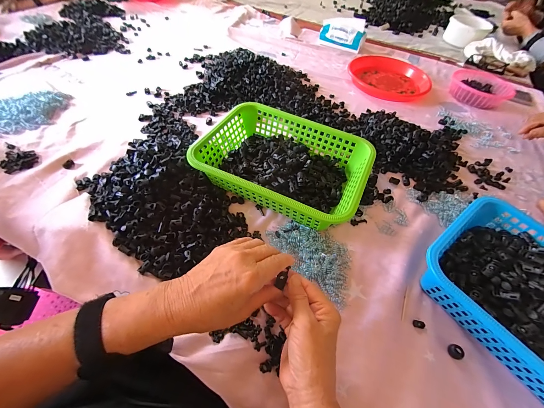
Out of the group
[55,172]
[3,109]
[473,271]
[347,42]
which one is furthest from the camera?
[347,42]

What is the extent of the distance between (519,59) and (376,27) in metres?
0.551

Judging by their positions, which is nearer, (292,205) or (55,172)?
(292,205)

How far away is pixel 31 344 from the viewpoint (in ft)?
0.634

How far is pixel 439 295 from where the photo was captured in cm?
33.9

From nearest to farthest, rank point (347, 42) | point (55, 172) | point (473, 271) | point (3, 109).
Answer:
point (473, 271) < point (55, 172) < point (3, 109) < point (347, 42)

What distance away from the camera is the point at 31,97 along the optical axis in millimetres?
566

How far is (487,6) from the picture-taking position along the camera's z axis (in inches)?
53.32

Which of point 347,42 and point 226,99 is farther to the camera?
point 347,42

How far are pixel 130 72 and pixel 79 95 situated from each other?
16.0 cm

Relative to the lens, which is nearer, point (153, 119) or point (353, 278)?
point (353, 278)

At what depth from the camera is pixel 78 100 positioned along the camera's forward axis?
1.965 ft

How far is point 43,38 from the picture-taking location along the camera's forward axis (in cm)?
73.9

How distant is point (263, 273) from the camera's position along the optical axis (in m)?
0.243

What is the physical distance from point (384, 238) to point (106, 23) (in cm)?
115.9

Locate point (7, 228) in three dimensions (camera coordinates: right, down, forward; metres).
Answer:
(-0.453, 0.042, 0.404)

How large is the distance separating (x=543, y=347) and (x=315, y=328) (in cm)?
30.1

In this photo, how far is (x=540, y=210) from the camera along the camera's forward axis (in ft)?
1.560

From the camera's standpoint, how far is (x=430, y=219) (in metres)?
0.449

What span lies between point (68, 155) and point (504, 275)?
77.8 cm

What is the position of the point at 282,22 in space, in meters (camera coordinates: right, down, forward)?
(0.044, -0.763, 0.989)

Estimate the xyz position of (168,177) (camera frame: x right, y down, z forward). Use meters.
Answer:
(-0.179, -0.046, 0.406)

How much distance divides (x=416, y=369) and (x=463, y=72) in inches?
36.48
